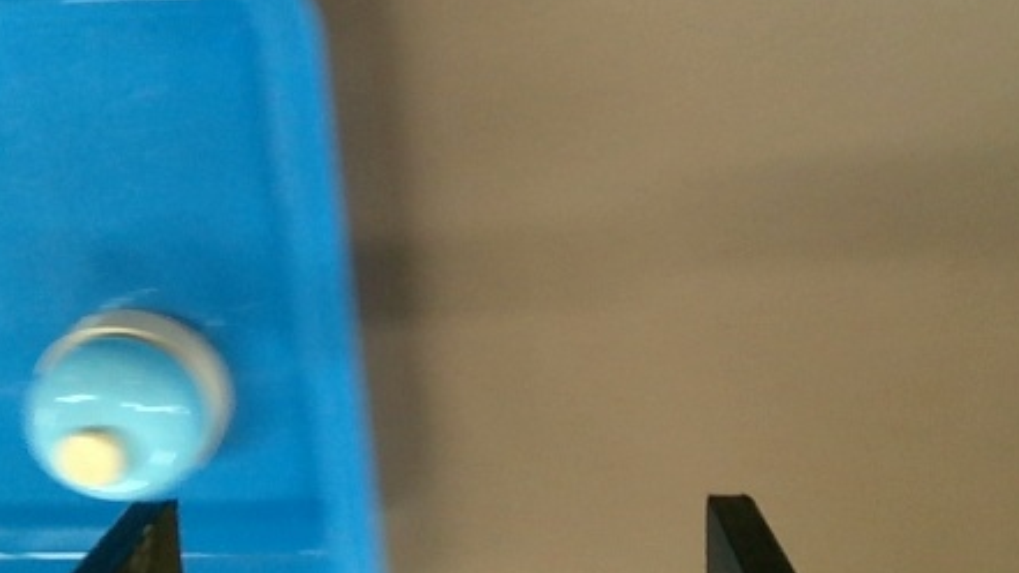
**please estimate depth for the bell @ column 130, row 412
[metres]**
0.286 metres

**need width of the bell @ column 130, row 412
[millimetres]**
65 millimetres

